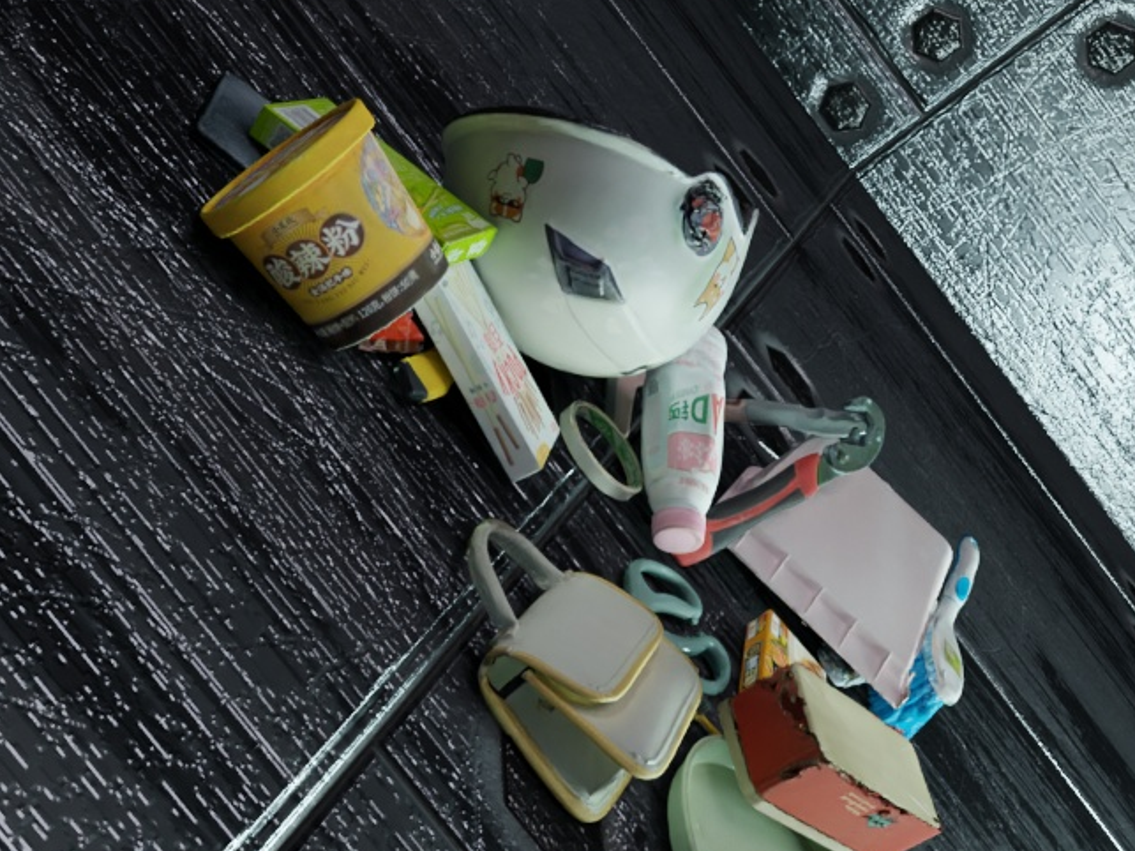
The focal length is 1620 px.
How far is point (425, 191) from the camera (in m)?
1.069
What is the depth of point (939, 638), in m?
1.484
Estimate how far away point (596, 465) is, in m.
1.245
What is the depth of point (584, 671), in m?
0.947
